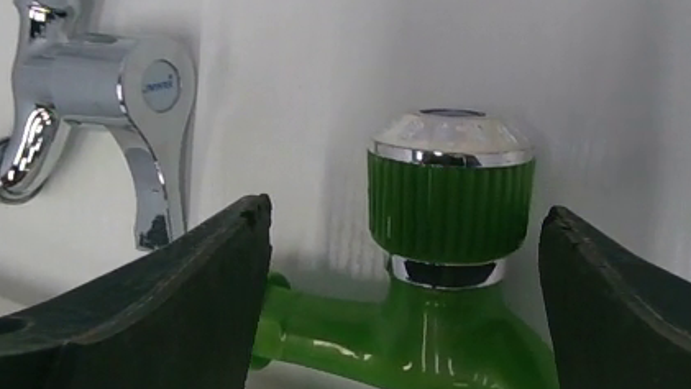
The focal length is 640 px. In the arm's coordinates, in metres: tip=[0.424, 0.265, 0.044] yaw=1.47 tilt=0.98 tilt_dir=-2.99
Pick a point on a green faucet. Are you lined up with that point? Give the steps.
Green faucet: at (452, 173)
Spot straight below the gripper: (400, 221)
Gap right in the image ~ 0.013 m
Gap up in the image ~ 0.011 m
Image right, in the arm's axes = (cos(yaw), sin(yaw)) = (cos(1.47), sin(1.47)) = (0.101, 0.995)
Image up, in the arm's axes = (-sin(yaw), cos(yaw)) = (-0.995, 0.101)
Move = gap right * image right + gap up * image up = 0.013 * (0.101, 0.995) + 0.011 * (-0.995, 0.101) = (-0.010, 0.014) m
New position = tip + move = (0.424, 0.265) + (-0.010, 0.014) = (0.414, 0.279) m
Distance to move = sqrt((-0.010)**2 + 0.014**2) = 0.017 m
Lined up (within 0.02 m)? 0.017 < 0.02, so yes
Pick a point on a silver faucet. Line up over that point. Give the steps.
Silver faucet: at (127, 86)
Spot straight below the gripper: (400, 221)
Gap right in the image ~ -0.080 m
Gap up in the image ~ 0.034 m
Image right, in the arm's axes = (cos(yaw), sin(yaw)) = (cos(1.47), sin(1.47)) = (0.101, 0.995)
Image up, in the arm's axes = (-sin(yaw), cos(yaw)) = (-0.995, 0.101)
Move = gap right * image right + gap up * image up = -0.080 * (0.101, 0.995) + 0.034 * (-0.995, 0.101) = (-0.042, -0.076) m
New position = tip + move = (0.424, 0.265) + (-0.042, -0.076) = (0.382, 0.189) m
Distance to move = sqrt((-0.042)**2 + (-0.076)**2) = 0.087 m
Already lined up (within 0.02 m)? 0.087 >= 0.02, so no
